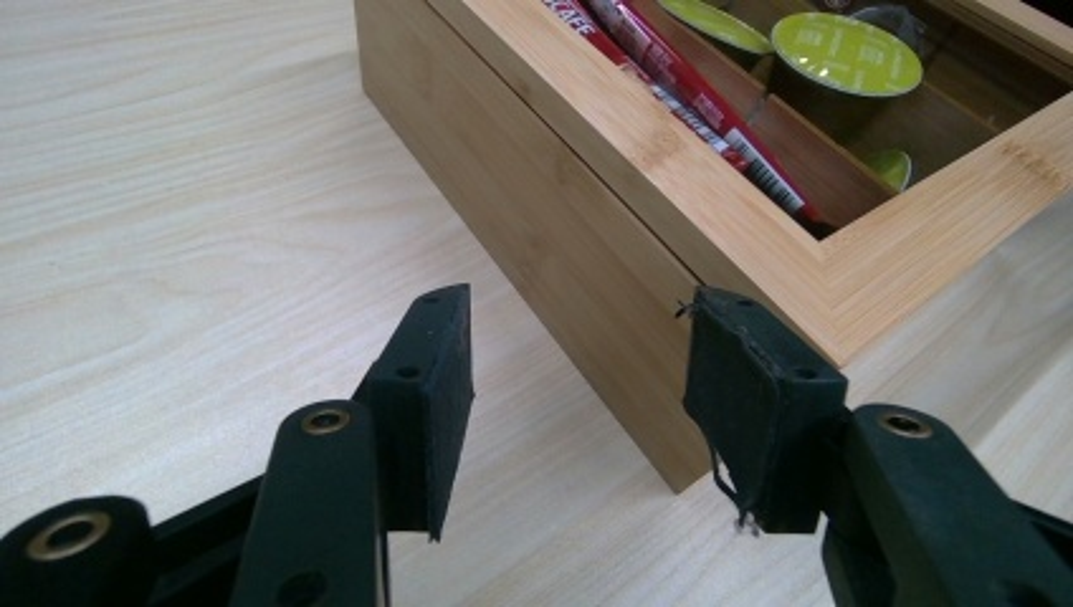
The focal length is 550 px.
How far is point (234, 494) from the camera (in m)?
0.07
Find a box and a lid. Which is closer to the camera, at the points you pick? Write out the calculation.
Box: at (613, 216), depth ≈ 14.5 cm
Lid: at (846, 56), depth ≈ 19.1 cm
Depths: 14.5 < 19.1
Closer to the camera: box
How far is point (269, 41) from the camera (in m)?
0.28
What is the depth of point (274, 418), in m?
0.17
